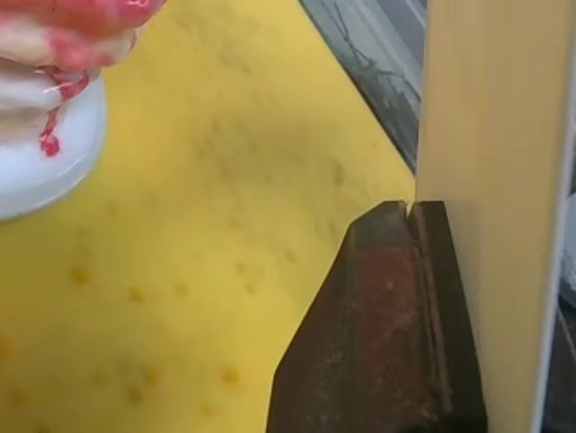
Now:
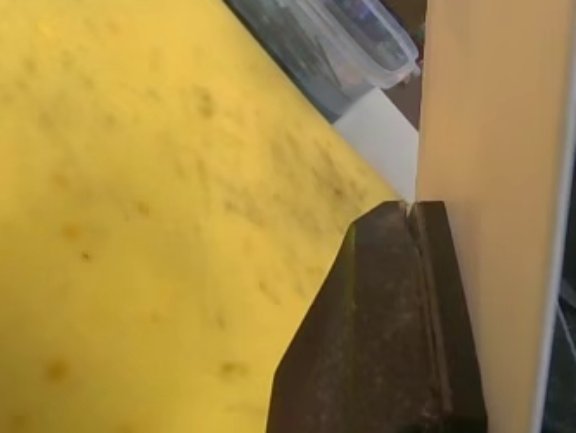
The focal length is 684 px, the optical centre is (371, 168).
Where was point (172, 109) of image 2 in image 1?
[312, 175]
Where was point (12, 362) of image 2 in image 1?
[201, 362]
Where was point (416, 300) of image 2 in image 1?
on the gripper
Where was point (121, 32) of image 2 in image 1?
[278, 104]
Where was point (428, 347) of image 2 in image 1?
on the gripper
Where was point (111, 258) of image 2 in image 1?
[267, 293]
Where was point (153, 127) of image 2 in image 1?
[298, 188]
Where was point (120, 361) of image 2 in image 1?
[271, 377]
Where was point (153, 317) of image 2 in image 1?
hidden
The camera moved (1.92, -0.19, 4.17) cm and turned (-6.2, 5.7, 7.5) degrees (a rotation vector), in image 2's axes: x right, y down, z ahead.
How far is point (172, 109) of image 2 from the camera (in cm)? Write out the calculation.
In image 1: (312, 175)
Lens distortion: small
With the camera's turn undone = (312, 175) rotated by (6.2, -5.7, -7.5) degrees = (239, 113)
Parallax in x = 239 - 172 = 67 px
Pixels from centre = 239 - 371 = -132 px
Depth = (focal length · move right - pixels from centre · move ahead) / parallax = (684 · 1.92 - (-132) · 4.17) / 67 = (1313.28 - (-550.44)) / 67 = 1863.72 / 67 = 27.8 cm
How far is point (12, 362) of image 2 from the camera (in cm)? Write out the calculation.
In image 1: (201, 362)
Lens distortion: small
With the camera's turn undone = (201, 362) rotated by (6.2, -5.7, -7.5) degrees = (155, 313)
Parallax in x = 155 - 12 = 143 px
Pixels from centre = 155 - 371 = -216 px
Depth = (focal length · move right - pixels from centre · move ahead) / parallax = (684 · 1.92 - (-216) · 4.17) / 143 = (1313.28 - (-900.72)) / 143 = 2214 / 143 = 15.5 cm
